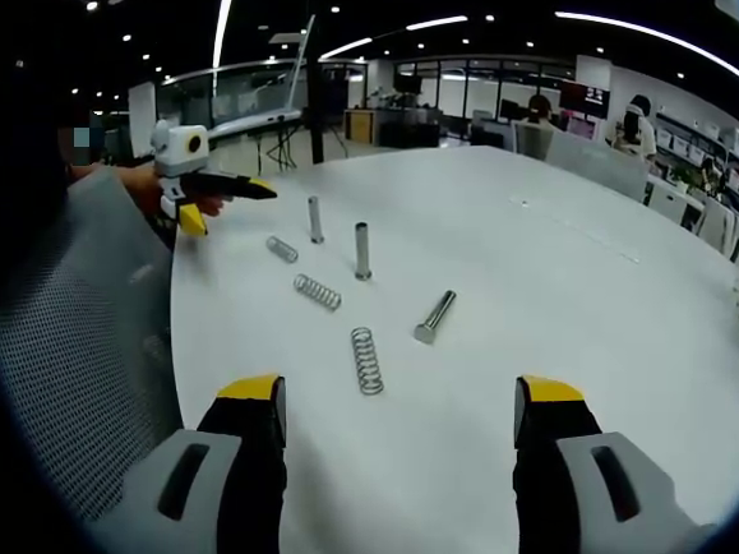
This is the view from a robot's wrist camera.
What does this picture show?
A gripper's view of a white table holding three coil springs and three metal pins, with another hand-held gripper at the left and an office in the background.
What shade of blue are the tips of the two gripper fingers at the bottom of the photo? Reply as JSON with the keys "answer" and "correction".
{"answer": null, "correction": "The fingertips are not blue; they are yellow and black."}
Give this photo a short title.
Springs and Metal Pins on a Tabletop
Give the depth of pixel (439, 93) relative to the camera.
Estimated at 179 in.
